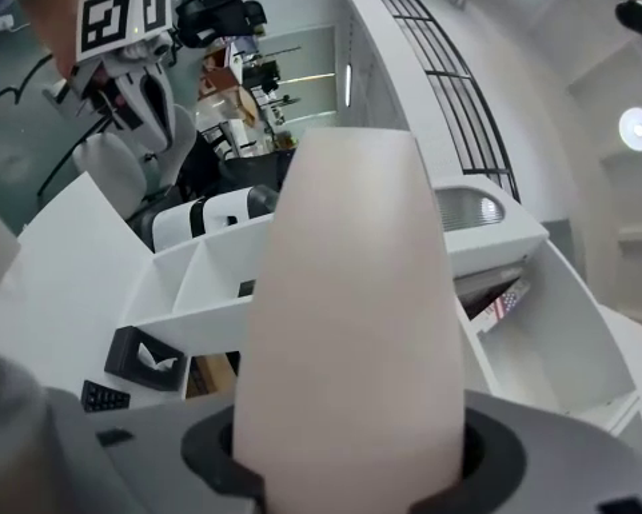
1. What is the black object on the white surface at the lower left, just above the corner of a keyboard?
It is a black tissue box with a white tissue sticking out.
2. So is the surface at (445,361) further from the camera than 3 centimeters, would you say? Answer yes or no.
Yes
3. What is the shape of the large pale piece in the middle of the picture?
It is a long tapered shape, narrower at the top and wider toward the bottom.
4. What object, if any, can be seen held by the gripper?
nothing visible
5. I need to know which is nearer the camera, the box at pixel (353,322) or the surface at (391,108).
The box at pixel (353,322)
